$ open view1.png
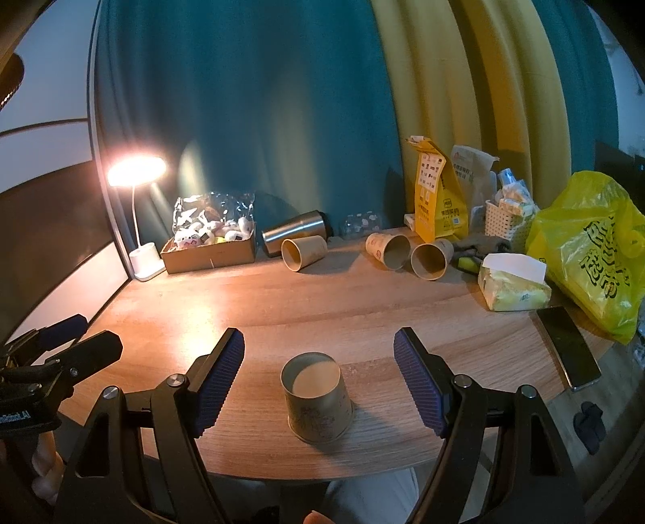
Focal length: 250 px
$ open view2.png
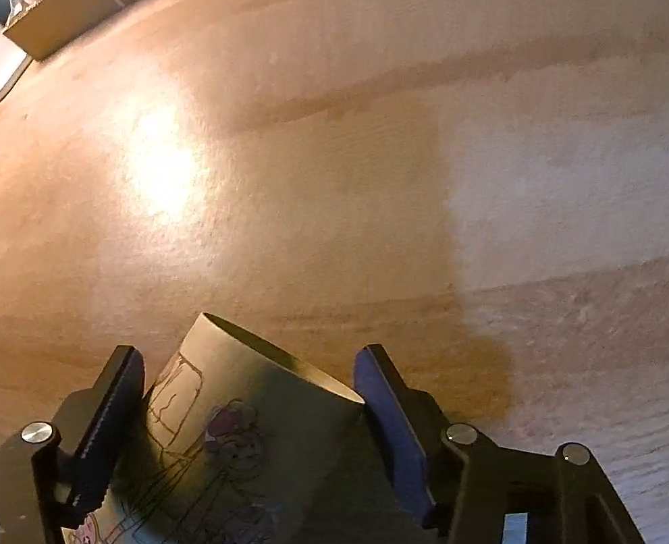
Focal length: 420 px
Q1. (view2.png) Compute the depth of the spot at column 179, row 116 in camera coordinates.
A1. About 22.2 centimeters.

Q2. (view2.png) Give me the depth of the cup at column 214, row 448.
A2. 8.7 centimeters or so.

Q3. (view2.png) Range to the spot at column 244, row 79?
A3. The spot at column 244, row 79 sits about 21.5 centimeters away.

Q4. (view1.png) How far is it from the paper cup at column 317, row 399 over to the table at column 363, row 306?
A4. Just about 23.6 centimeters.

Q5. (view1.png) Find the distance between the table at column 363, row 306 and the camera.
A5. I'd say 40.2 centimeters.

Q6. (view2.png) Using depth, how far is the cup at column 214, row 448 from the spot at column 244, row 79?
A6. Estimated: 19.9 centimeters.

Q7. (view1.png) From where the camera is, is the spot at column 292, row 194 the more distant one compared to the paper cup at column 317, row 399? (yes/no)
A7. Yes.

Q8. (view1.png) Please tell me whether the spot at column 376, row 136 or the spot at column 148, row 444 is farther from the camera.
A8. I'd go with the spot at column 376, row 136.

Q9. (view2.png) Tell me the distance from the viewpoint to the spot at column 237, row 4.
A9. Looks like 24.8 centimeters.

